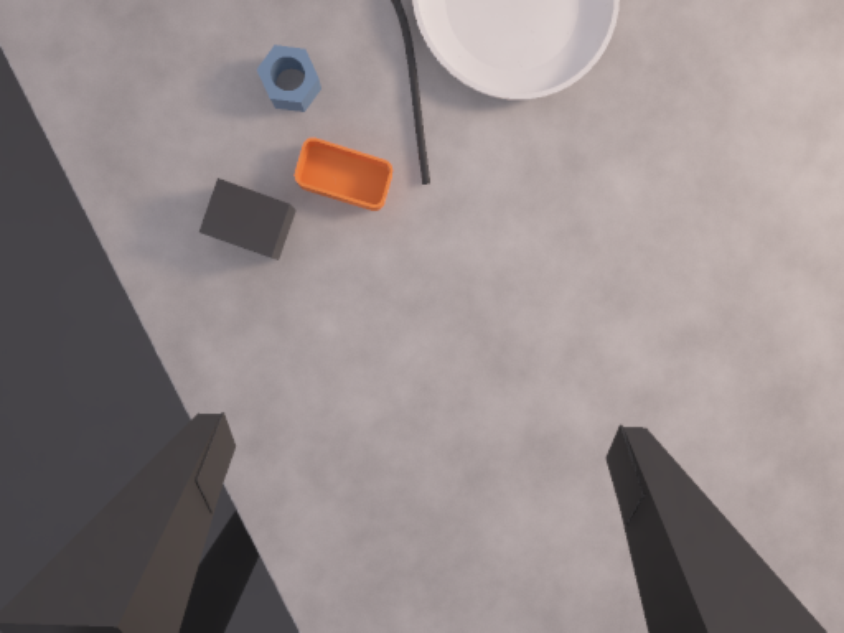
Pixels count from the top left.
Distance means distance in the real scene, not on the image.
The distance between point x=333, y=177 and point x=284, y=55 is 9.1 centimeters.
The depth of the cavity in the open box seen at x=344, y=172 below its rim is 1.4 centimeters.
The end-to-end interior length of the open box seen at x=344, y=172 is 6.4 centimeters.
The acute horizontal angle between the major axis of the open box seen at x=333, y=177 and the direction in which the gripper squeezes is 14°.
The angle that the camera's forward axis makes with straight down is 5°.
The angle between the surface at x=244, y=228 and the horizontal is 0°.
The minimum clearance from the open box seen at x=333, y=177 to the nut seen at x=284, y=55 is 2.5 centimeters.
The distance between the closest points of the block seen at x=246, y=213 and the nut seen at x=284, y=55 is 6.7 centimeters.
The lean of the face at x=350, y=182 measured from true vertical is 90°.
